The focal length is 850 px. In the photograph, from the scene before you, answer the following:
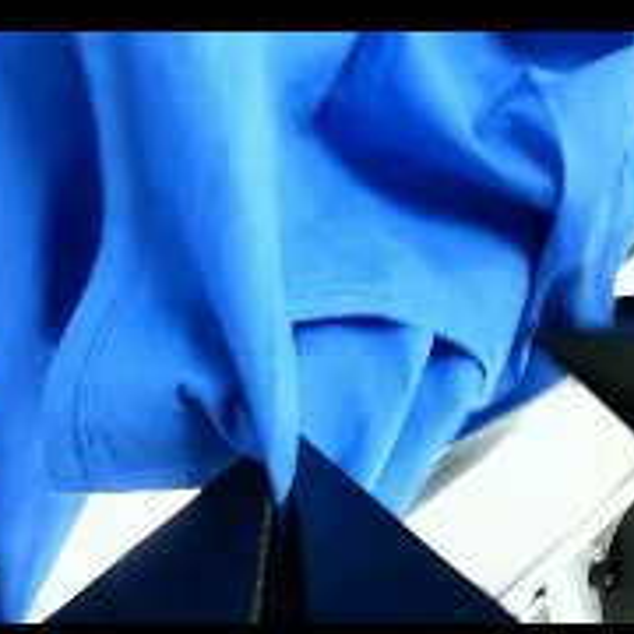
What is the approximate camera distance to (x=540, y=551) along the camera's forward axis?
0.468 metres

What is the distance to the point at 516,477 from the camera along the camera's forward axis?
442 millimetres

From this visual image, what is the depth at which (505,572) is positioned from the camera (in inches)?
17.80

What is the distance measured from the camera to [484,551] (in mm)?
438

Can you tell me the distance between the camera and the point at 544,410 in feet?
1.455

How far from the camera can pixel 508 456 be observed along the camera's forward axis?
0.434 metres

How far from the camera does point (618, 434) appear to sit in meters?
0.493

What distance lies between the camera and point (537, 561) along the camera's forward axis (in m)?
0.467

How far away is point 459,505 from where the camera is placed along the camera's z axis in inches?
16.45
